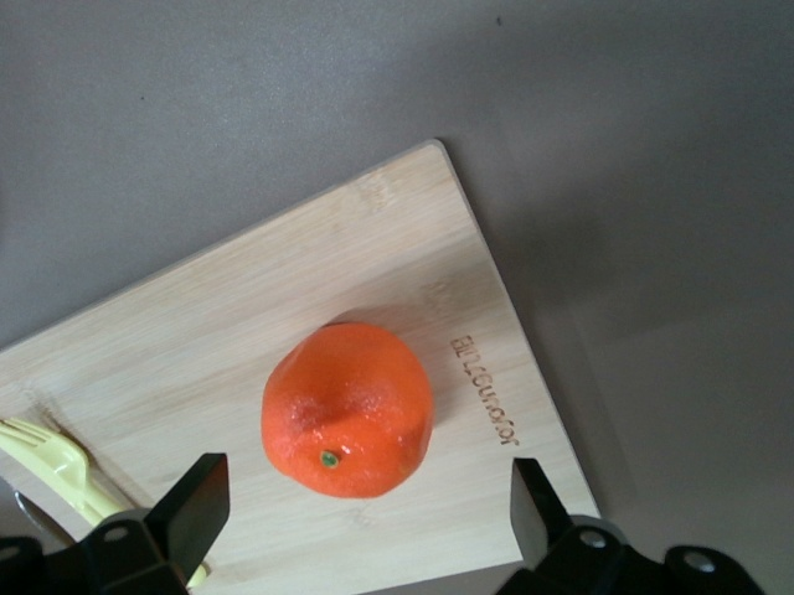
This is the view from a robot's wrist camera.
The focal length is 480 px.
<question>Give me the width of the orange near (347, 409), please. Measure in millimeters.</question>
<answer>I'd estimate 70 millimeters.</answer>
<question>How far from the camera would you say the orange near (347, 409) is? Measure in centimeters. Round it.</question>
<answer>18 centimeters or so.</answer>
